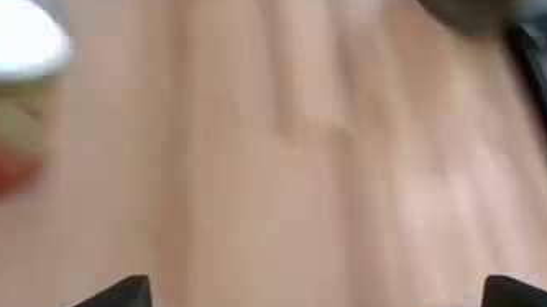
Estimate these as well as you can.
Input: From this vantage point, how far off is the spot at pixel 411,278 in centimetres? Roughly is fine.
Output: 37
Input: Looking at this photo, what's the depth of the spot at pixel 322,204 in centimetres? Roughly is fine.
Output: 38
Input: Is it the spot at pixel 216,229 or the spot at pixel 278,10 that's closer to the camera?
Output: spot at pixel 216,229
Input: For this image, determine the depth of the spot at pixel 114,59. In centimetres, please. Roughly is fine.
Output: 37
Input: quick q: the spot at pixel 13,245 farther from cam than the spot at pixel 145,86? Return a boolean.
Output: False
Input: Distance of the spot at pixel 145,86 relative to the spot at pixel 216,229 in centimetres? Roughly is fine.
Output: 11
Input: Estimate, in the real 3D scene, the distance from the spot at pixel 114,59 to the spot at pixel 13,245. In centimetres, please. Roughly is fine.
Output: 15
